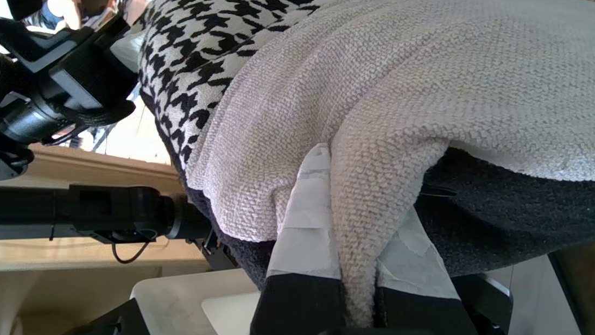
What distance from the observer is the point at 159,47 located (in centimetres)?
22.2

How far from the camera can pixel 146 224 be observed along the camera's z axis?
593 mm

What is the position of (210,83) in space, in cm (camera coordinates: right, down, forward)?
(-4.3, -4.2, 17.8)

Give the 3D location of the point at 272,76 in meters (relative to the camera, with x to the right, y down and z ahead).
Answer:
(-0.010, -0.037, 0.144)

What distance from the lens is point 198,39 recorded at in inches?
8.08

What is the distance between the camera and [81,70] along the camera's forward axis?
295mm

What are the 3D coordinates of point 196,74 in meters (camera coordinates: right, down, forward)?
(-0.052, -0.048, 0.188)

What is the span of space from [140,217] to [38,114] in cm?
29.7

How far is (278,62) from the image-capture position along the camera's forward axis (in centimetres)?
14.7

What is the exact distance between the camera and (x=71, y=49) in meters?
0.30

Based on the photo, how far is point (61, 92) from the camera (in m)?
0.31

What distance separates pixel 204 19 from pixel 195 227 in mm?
474

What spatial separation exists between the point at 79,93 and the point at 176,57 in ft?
0.47

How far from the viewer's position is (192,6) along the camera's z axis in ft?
0.74

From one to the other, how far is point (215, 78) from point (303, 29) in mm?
54

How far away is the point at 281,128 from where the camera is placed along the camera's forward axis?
13.0cm

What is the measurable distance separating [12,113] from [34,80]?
40 mm
